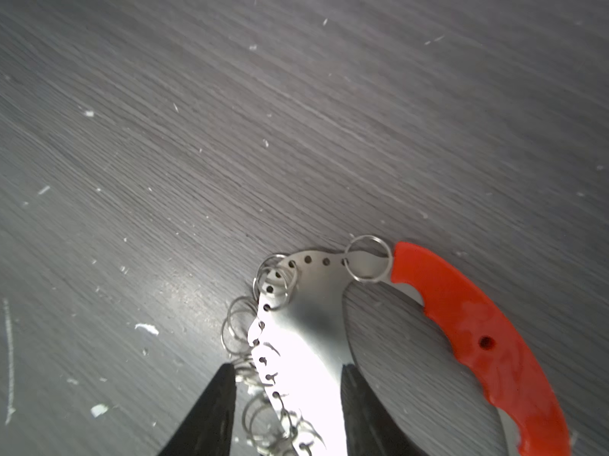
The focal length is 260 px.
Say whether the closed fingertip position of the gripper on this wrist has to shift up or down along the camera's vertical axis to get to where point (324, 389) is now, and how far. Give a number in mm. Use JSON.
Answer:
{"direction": "down", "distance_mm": 28}

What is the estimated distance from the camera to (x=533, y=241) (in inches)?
4.98

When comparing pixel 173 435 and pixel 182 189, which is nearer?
pixel 173 435

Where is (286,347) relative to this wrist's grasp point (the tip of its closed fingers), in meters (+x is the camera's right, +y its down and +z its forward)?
(-0.006, 0.009, 0.043)

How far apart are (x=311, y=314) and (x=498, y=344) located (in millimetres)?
89

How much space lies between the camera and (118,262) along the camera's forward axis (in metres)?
0.149

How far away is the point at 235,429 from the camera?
14.0 centimetres

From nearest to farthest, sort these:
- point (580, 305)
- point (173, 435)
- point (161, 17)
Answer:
1. point (173, 435)
2. point (580, 305)
3. point (161, 17)

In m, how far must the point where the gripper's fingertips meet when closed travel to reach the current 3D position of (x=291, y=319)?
0.043

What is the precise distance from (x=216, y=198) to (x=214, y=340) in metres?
0.075

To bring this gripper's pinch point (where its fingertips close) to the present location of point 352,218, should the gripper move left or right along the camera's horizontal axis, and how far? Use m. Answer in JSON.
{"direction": "right", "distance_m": 0.029}

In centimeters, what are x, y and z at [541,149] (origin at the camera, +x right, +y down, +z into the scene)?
(11.1, -3.5, 12.7)

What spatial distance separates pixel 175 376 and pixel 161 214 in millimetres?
88

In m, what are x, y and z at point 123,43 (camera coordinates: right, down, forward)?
(-0.111, -0.106, 0.151)

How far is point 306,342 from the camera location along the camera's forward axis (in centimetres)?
13.6

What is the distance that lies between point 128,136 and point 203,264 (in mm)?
86

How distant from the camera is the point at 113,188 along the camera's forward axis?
15.0 centimetres

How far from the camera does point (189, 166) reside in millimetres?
145

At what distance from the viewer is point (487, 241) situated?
0.422 feet

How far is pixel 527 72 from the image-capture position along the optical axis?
12.8 centimetres

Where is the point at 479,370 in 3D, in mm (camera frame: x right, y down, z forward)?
(82, 63, 125)

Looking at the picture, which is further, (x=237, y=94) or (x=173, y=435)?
(x=237, y=94)

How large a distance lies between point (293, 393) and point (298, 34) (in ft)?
0.597

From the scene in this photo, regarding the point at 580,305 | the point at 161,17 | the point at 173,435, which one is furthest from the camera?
the point at 161,17

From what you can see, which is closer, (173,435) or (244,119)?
(173,435)

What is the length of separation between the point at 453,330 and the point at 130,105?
0.699 feet

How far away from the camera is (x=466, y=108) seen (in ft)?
0.429
